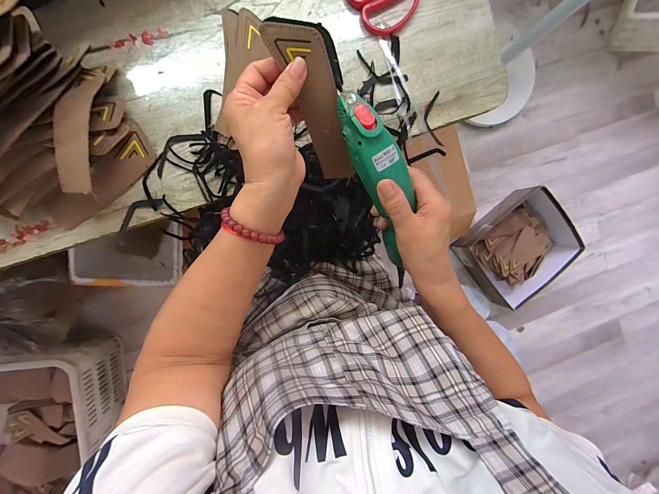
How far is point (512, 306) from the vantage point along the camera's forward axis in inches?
36.27

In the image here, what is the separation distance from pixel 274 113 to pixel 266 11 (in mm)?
254

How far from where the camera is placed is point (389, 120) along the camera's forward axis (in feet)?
1.28

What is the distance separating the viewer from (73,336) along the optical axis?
769 millimetres

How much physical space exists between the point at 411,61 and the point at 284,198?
0.30m

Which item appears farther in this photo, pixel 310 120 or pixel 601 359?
pixel 601 359

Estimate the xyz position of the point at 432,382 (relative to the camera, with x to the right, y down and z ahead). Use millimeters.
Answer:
(87, 113, 232)

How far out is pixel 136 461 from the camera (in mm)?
168

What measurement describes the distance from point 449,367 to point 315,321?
0.15 m

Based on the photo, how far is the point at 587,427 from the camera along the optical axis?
1.14 m

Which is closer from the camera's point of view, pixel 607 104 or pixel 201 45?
pixel 201 45

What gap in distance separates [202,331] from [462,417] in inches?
8.98

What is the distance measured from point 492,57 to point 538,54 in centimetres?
93.3

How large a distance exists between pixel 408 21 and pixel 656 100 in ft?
4.36

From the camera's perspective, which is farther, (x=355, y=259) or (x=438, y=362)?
(x=355, y=259)

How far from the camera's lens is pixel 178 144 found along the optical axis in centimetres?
36.0

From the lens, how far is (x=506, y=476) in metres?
0.18

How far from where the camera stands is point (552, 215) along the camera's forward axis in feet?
3.04

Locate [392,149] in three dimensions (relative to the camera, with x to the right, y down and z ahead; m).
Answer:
(0.058, -0.090, 0.253)

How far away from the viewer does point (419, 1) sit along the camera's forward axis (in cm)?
38.7

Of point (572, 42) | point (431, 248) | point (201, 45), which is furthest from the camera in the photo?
point (572, 42)

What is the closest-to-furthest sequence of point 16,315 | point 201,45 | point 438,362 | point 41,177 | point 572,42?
point 438,362 → point 41,177 → point 201,45 → point 16,315 → point 572,42

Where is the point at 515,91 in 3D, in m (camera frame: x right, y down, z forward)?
(0.633, -0.529, 0.940)
